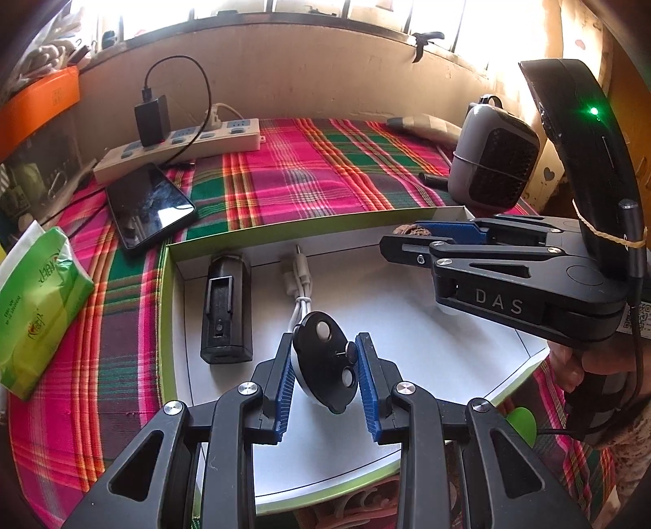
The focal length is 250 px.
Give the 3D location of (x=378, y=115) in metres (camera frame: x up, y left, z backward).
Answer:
(0.353, -0.117, -0.458)

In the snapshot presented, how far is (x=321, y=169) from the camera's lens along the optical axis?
0.269m

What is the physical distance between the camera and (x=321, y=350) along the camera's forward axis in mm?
103

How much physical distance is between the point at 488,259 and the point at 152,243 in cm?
22.7

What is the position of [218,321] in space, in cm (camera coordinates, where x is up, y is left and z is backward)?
(-2.3, 5.6, -12.2)

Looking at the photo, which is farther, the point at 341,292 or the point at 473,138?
the point at 473,138

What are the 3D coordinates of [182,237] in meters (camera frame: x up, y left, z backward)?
(0.032, 0.118, -0.181)

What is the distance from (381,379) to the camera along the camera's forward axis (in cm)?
8.3

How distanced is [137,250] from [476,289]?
22.5 cm

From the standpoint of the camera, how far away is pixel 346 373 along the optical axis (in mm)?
108

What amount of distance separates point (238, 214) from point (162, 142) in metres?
0.202

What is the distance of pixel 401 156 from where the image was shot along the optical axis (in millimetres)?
336

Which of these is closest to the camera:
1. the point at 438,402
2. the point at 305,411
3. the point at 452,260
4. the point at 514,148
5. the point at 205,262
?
the point at 438,402

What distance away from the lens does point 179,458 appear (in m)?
0.047

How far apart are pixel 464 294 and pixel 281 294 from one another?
0.112 m

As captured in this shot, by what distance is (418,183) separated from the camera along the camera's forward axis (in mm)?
285

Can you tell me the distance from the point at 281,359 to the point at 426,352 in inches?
3.89

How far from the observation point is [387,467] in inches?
3.05

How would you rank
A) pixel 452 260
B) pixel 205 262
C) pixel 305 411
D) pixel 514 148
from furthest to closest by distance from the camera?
pixel 514 148 > pixel 205 262 > pixel 305 411 > pixel 452 260

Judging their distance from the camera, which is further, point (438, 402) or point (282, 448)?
point (282, 448)

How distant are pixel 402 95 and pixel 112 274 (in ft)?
1.945

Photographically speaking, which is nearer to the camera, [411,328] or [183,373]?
[183,373]

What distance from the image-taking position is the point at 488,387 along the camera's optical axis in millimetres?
132
